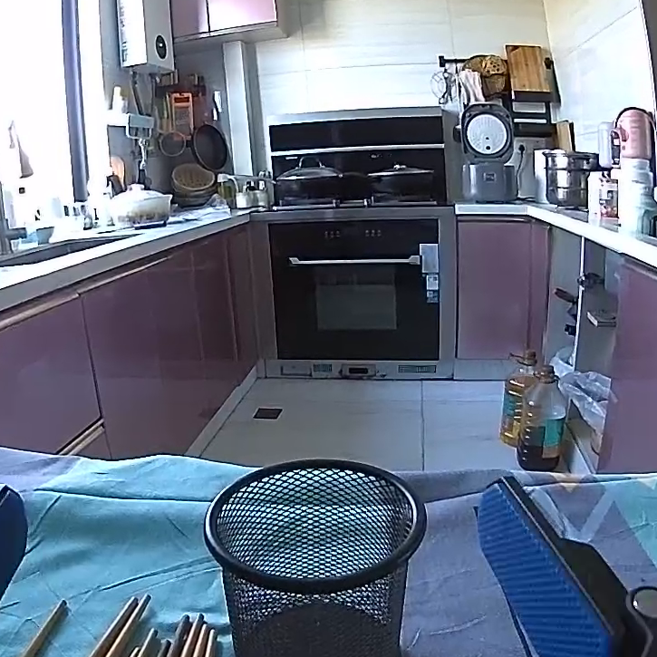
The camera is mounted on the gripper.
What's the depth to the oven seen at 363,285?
2.36 m

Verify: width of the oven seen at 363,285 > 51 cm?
Yes

